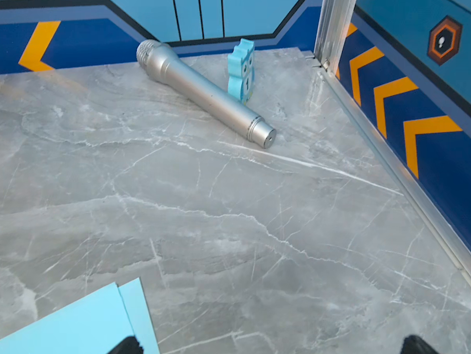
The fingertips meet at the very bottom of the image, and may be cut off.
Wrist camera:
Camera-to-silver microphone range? Somewhere near 343 millimeters.
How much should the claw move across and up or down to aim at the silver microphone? Move 90 millimeters to the left and 51 millimeters up to align with the silver microphone.
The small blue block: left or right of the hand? The answer is left.
